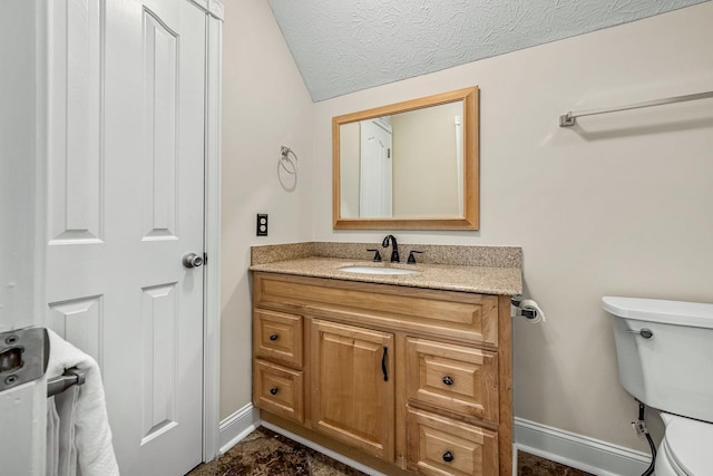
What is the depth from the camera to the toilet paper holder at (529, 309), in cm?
118.6
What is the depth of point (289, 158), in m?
1.94
